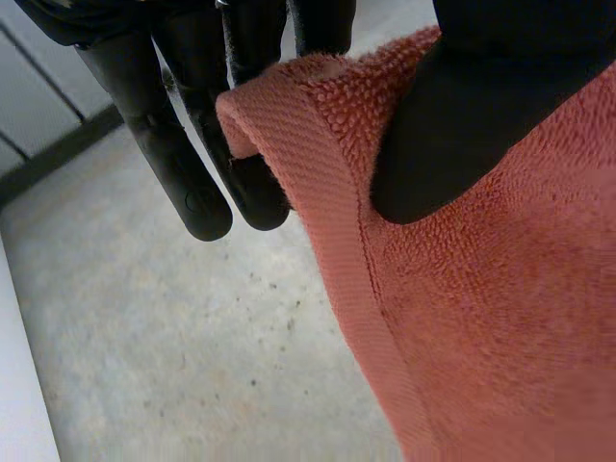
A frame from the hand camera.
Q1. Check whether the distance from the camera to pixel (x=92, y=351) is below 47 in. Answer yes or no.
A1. Yes

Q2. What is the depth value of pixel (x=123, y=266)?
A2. 82.8 cm

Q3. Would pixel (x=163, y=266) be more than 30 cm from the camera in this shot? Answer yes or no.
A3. Yes

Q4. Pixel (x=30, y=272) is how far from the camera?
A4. 90.7 cm

